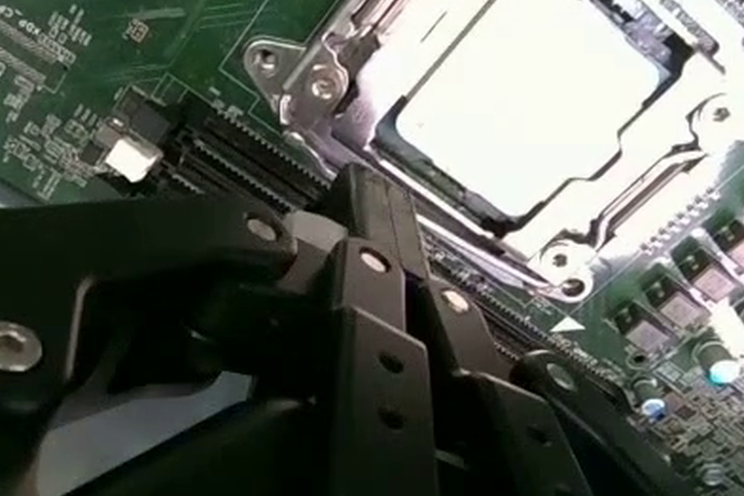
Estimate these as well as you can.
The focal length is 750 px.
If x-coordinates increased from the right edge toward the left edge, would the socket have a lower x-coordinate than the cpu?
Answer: No
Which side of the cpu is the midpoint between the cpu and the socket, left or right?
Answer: Left
